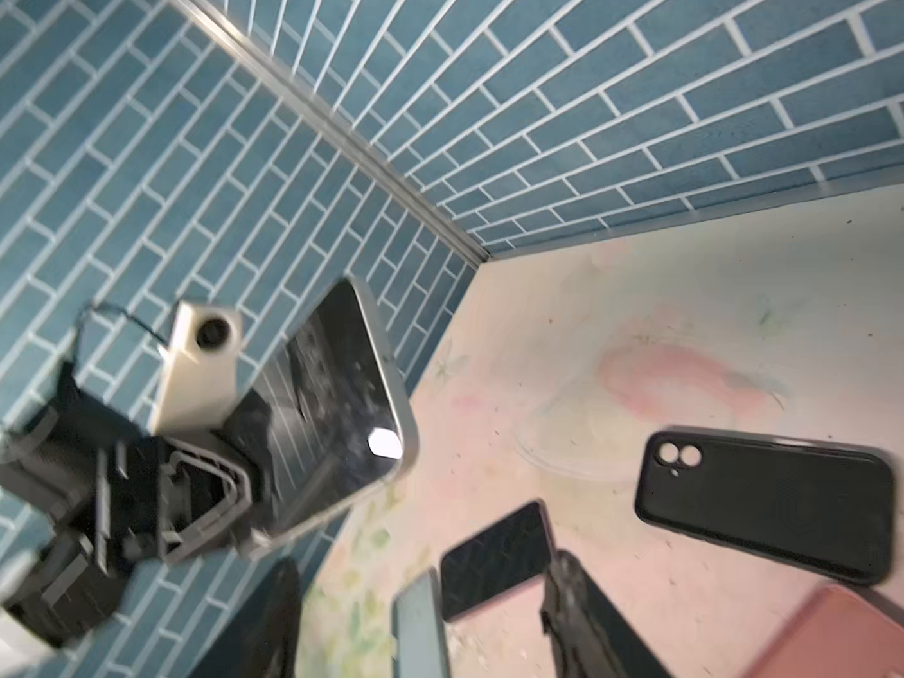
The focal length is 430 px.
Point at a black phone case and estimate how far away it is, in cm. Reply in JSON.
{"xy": [789, 500], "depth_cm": 29.3}
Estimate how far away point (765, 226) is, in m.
0.42
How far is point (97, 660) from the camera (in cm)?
64.8
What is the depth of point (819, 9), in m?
0.31
